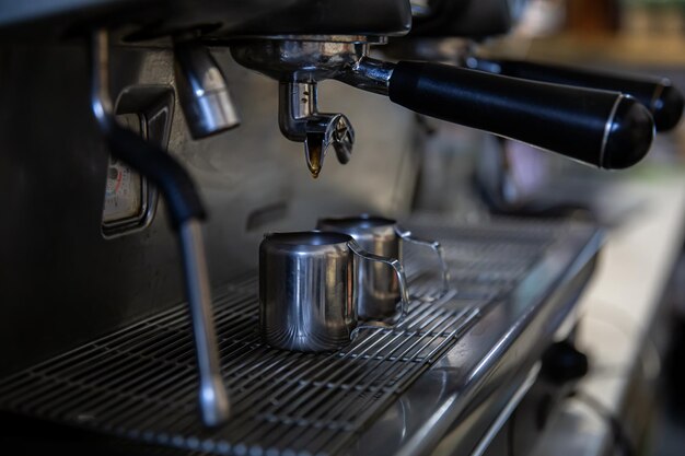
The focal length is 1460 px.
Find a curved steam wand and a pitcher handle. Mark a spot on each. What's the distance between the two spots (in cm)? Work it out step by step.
Curved steam wand: at (180, 220), depth ≈ 75.2 cm
Pitcher handle: at (399, 279), depth ≈ 96.2 cm
Difference in the image plane ≈ 12.7 cm
Depth difference = 96.2 - 75.2 = 21.0 cm
Total distance = √(difference in the image plane² + depth difference²) = √(12.7² + 21.0²) = 24.5 cm
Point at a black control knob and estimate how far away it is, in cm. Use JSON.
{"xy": [564, 363], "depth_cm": 120.8}
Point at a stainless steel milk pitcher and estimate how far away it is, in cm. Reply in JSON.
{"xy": [315, 290], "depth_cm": 90.8}
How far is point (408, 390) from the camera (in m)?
0.866
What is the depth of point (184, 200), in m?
0.753
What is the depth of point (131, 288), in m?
0.972
